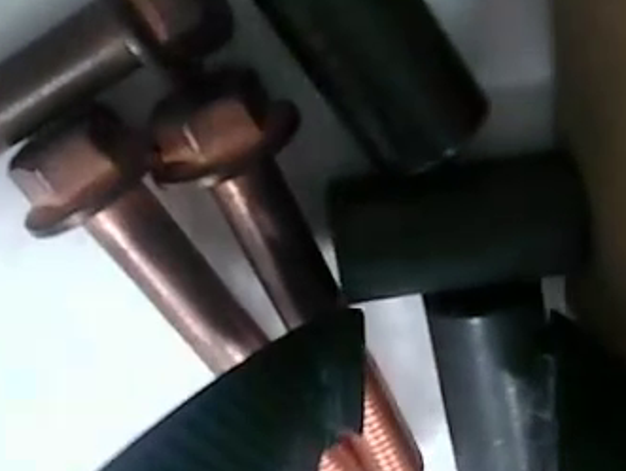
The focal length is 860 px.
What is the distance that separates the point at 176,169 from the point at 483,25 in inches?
1.97

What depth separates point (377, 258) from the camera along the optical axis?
0.122m

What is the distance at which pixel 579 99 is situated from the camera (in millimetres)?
118

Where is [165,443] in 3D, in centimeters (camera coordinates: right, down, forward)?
(-1.7, 2.4, 10.4)

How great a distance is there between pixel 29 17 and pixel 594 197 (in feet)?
0.274

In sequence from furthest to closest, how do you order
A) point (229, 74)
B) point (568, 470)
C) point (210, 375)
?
1. point (210, 375)
2. point (229, 74)
3. point (568, 470)

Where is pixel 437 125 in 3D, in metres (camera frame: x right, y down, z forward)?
(0.017, -0.015, 0.115)

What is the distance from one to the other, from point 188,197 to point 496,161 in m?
0.048

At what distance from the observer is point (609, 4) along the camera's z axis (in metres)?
0.101

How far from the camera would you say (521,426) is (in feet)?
0.423

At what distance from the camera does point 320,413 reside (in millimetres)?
122

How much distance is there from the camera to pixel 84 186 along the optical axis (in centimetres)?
11.4

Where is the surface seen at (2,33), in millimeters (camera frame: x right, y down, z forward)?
(-43, -28, 123)

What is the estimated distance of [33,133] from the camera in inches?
4.68

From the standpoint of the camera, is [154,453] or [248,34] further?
[248,34]

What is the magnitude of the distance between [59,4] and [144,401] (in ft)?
0.223

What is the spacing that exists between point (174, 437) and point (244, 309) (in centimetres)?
3.5

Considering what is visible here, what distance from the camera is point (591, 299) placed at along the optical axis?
0.132m

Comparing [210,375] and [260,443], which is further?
[210,375]

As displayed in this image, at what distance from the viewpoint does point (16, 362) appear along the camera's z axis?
147 millimetres

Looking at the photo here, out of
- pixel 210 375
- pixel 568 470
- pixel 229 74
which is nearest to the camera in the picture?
pixel 568 470

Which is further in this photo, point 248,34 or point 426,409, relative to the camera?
point 426,409

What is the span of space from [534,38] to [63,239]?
7.9 cm
